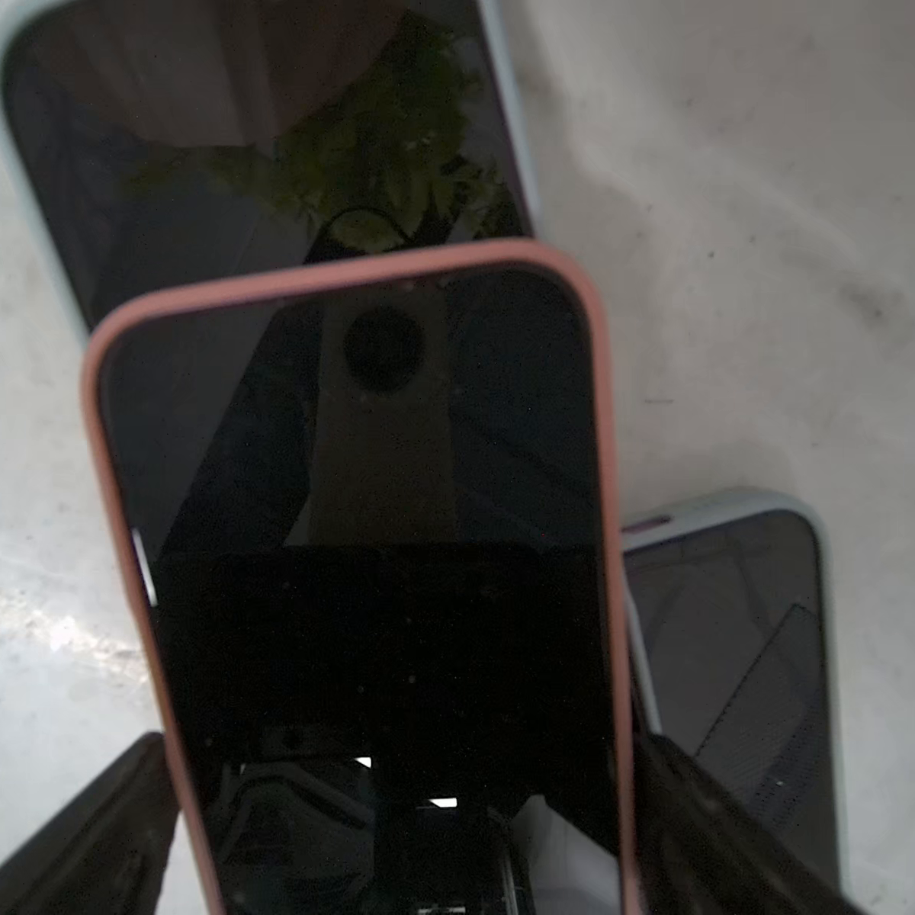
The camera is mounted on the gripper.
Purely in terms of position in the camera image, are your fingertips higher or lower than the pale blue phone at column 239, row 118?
Lower
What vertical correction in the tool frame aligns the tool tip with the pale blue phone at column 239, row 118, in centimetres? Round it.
Up: 10 centimeters
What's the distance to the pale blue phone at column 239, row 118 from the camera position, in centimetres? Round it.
Roughly 8 centimeters
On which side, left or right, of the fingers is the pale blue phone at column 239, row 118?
Left
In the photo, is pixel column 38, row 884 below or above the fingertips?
Below
